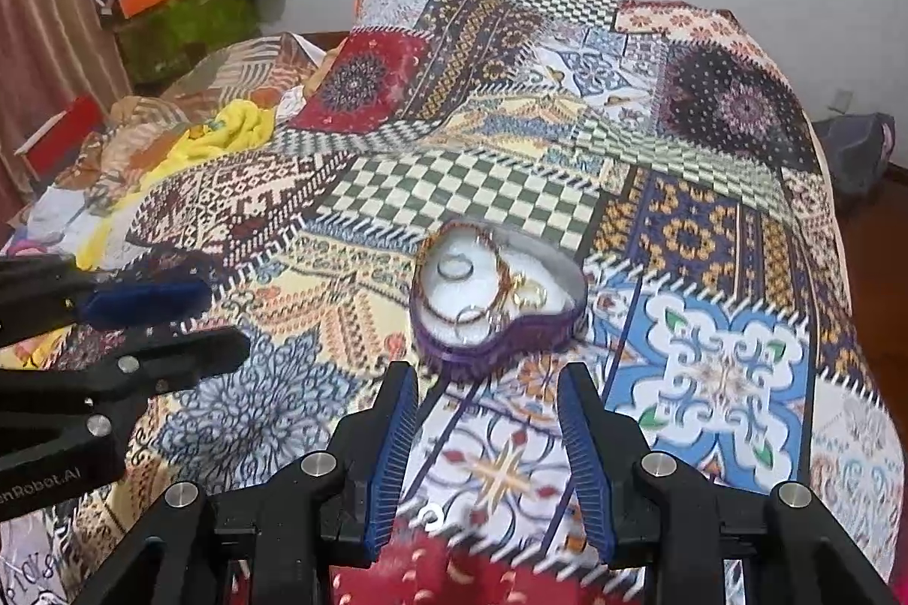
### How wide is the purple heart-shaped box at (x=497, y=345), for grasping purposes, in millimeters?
96 millimeters

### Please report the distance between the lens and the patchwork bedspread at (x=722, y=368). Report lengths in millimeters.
246 millimeters

